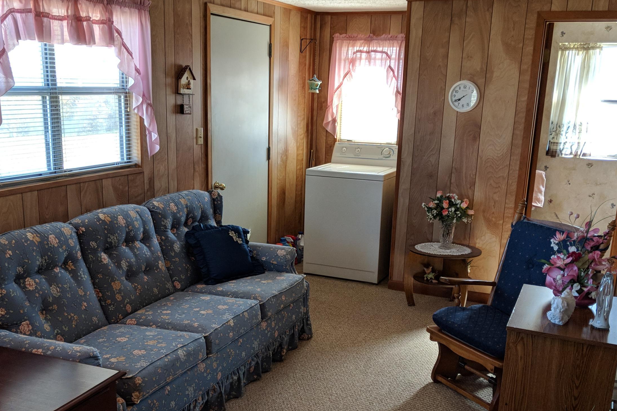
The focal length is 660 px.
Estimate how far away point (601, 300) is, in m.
2.439
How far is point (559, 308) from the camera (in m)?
2.491
